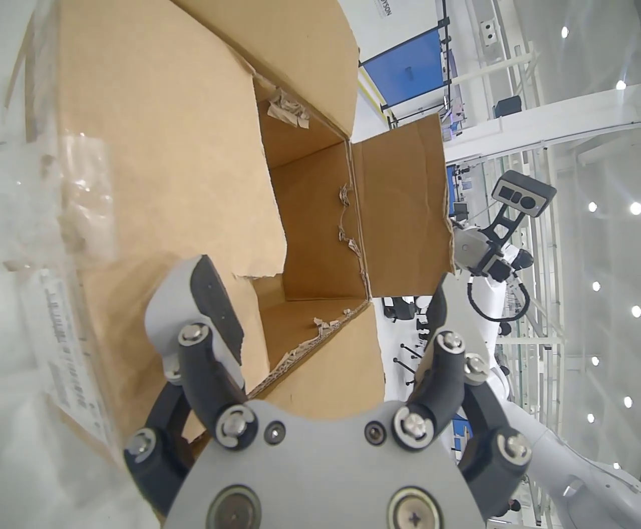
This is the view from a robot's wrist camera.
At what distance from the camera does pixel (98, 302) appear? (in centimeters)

8.5 cm

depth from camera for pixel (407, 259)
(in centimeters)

32.9 cm

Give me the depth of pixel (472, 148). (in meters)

4.616 m

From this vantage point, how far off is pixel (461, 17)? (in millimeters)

4194 mm

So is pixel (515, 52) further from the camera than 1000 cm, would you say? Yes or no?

no

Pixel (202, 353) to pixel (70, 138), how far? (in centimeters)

9.1 cm

